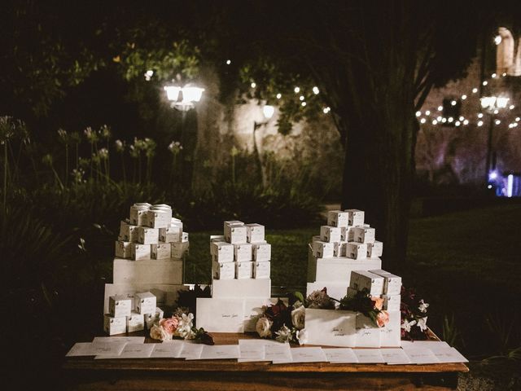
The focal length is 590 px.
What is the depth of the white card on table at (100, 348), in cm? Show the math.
Edge pixels: (69, 350), (123, 349)
Physical size ≈ 31.9 cm
Size in the image = √((123 - 69)² + (350 - 349)²) = 54 px
Distance from the camera = focal length × physical size / size in the image = 590 × 31.9 / 54 = 348.5 cm
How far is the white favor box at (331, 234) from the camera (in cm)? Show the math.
Edge pixels: (319, 234), (341, 234)
Physical size ≈ 16.2 cm
Size in the image = 341 - 319 = 22 px
Distance from the camera = focal length × physical size / size in the image = 590 × 16.2 / 22 = 434.5 cm
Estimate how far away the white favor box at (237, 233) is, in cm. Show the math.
Edge pixels: (225, 235), (247, 235)
Physical size ≈ 14.9 cm
Size in the image = 247 - 225 = 22 px
Distance from the camera = focal length × physical size / size in the image = 590 × 14.9 / 22 = 399.6 cm
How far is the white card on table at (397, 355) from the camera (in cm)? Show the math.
Edge pixels: (381, 349), (410, 362)
Physical size ≈ 19.3 cm
Size in the image = √((410 - 381)² + (362 - 349)²) = 32 px
Distance from the camera = focal length × physical size / size in the image = 590 × 19.3 / 32 = 355.8 cm
